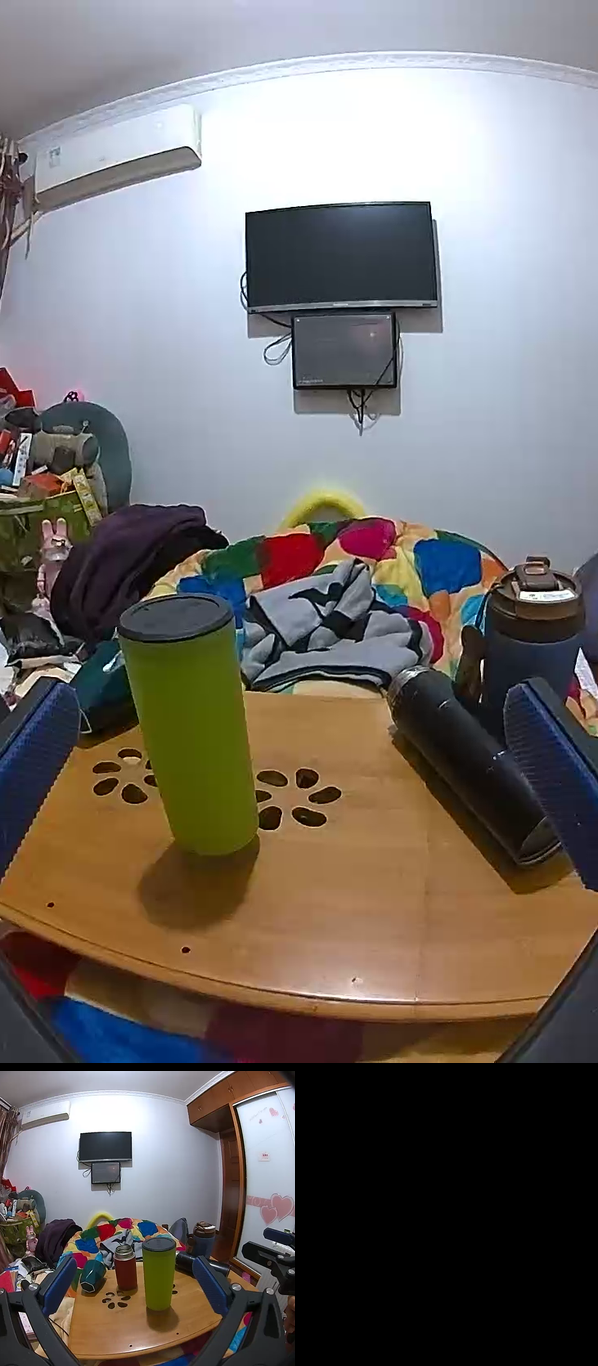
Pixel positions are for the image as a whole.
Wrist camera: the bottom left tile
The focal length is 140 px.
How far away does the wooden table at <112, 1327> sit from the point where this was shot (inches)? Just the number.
9.1

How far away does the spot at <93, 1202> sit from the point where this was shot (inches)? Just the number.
74.3

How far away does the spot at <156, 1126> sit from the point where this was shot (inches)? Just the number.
73.7

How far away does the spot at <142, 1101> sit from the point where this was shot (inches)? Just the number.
66.9

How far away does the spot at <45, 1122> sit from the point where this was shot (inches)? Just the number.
52.4

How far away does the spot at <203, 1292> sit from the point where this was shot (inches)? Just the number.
13.2

